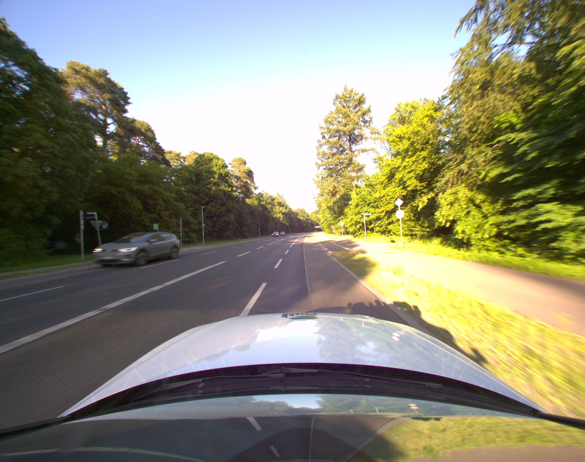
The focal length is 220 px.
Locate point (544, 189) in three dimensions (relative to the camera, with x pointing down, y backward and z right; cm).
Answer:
(-142, -782, 885)

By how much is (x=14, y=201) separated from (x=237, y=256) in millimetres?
12392

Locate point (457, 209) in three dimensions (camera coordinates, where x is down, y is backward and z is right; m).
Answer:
(-1.05, -11.26, 8.28)

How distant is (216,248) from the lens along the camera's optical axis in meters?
20.8

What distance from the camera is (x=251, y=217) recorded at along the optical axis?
6738cm

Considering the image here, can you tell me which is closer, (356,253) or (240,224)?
(356,253)

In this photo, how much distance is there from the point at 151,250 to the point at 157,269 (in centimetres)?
251

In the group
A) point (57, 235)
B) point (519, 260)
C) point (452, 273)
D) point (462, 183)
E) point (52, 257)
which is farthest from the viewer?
point (57, 235)

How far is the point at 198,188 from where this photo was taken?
35.8m

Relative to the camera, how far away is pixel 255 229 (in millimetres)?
72639

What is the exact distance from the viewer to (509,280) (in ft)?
19.8

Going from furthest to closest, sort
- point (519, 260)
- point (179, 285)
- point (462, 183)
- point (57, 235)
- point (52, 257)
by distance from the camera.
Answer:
1. point (57, 235)
2. point (52, 257)
3. point (462, 183)
4. point (519, 260)
5. point (179, 285)

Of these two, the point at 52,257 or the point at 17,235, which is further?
the point at 52,257

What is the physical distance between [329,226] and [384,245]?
154 ft

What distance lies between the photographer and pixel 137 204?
75.4 feet

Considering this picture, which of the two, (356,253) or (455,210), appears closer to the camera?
(455,210)

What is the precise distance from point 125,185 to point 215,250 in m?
13.6

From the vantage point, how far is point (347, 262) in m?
10.5

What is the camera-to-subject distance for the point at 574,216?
610 cm

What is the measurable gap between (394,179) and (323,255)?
56.6ft

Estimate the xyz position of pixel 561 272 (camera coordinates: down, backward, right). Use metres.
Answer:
(1.21, -6.33, 7.66)

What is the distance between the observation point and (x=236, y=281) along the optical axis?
668 centimetres

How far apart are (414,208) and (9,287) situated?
1209 inches
